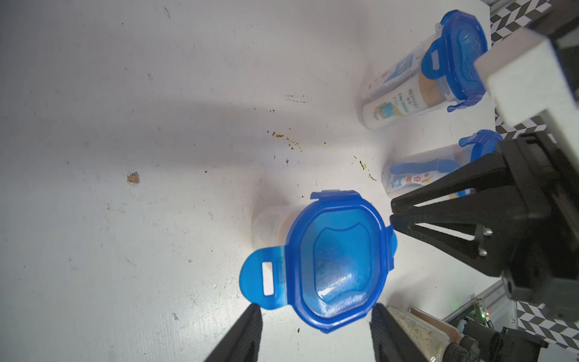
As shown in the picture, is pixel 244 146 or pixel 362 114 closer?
pixel 244 146

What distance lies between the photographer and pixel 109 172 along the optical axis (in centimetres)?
19.3

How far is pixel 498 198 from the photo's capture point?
0.394 ft

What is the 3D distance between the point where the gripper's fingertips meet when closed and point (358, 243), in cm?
7.2

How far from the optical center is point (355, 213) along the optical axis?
153 millimetres

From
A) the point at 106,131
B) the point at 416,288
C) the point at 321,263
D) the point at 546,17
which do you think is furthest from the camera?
the point at 416,288

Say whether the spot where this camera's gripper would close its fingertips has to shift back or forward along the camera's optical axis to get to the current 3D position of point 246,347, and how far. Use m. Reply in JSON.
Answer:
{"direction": "back", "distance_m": 0.024}

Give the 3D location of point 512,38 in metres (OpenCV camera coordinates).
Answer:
(0.091, -0.065, 0.090)

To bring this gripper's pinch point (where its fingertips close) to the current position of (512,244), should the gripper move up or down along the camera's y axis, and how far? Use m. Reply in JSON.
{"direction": "up", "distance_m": 0.024}

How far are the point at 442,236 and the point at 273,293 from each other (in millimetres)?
130

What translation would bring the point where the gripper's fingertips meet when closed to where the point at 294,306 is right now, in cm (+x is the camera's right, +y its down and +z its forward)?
(-0.8, 1.7, 3.6)

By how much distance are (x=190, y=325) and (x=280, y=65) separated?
31.8 cm

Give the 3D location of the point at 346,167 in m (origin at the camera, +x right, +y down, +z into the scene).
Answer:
(0.064, -0.039, 0.324)

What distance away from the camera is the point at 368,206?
0.157m

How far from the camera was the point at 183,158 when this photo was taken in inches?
8.69

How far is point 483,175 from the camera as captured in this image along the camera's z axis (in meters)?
0.143

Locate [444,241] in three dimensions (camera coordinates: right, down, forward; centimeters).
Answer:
(10.2, 3.3, 15.3)

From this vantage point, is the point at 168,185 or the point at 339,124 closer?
the point at 168,185

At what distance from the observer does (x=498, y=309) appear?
565 mm

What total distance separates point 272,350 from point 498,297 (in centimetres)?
65.6

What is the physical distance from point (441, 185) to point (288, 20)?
0.283 metres

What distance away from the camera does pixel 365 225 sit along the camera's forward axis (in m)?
0.157

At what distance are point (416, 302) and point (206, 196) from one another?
416 millimetres

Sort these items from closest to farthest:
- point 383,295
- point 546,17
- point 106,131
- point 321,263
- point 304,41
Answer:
point 546,17, point 321,263, point 106,131, point 304,41, point 383,295

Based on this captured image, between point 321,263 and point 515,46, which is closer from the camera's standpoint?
point 515,46

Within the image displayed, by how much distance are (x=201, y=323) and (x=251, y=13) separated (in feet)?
1.169

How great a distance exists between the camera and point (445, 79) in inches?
8.32
